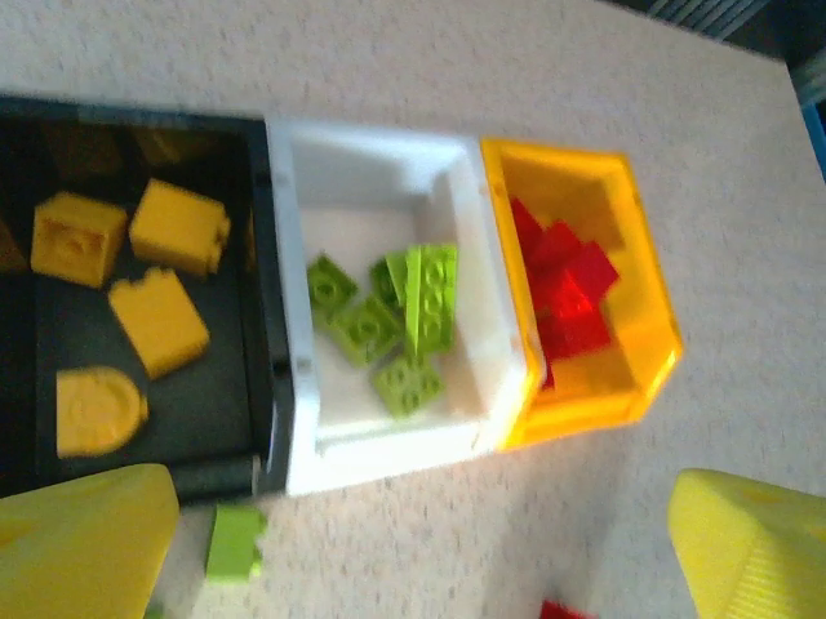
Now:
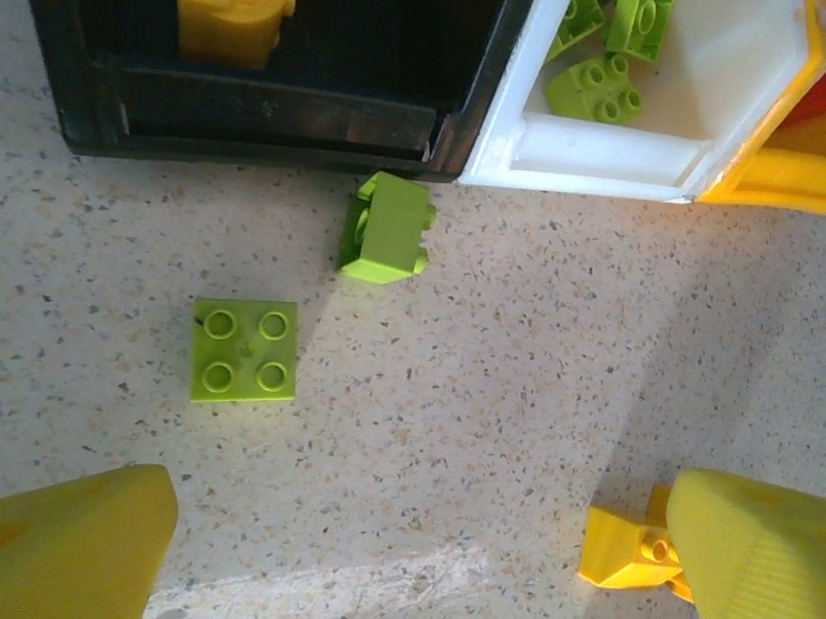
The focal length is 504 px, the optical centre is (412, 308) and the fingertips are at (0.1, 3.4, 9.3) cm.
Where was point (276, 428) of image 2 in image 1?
out of view
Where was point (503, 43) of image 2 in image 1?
[285, 411]
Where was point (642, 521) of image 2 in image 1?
out of view
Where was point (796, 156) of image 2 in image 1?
[570, 402]
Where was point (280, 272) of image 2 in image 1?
[161, 580]
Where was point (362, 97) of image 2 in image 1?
[195, 463]
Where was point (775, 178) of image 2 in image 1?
[557, 420]
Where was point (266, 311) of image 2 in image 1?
out of view
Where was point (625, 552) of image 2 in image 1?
out of view
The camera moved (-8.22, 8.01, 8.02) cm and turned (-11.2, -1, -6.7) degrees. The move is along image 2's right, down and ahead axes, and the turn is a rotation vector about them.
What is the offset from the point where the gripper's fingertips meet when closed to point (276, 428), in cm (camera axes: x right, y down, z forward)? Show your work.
Match in image 1: out of view, so can't triangulate
Depth by eye ≈ 17.8 cm
Right of the camera = (x - centre x) × depth / focal length = (276 - 412) × 17.8 / 504 = -4.8 cm
Down from the camera = (y - centre y) × depth / focal length = (428 - 308) × 17.8 / 504 = 4.2 cm
From the fingertips = (right, down, depth) - fingertips = (-4.8, 4.2, 17.8) - (0.1, 3.4, 9.3) = (-4.9, 0.8, 8.5) cm
Between the fingers? no
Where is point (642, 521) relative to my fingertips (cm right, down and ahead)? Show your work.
Match in image 1: out of view, so can't triangulate
Depth by eye ≈ 21.5 cm
Right of the camera = (x - centre x) × depth / focal length = (642 - 412) × 21.5 / 504 = 9.8 cm
Down from the camera = (y - centre y) × depth / focal length = (521 - 308) × 21.5 / 504 = 9.1 cm
From the fingertips = (right, down, depth) - fingertips = (9.8, 9.1, 21.5) - (0.1, 3.4, 9.3) = (9.7, 5.7, 12.2) cm
Between the fingers? no
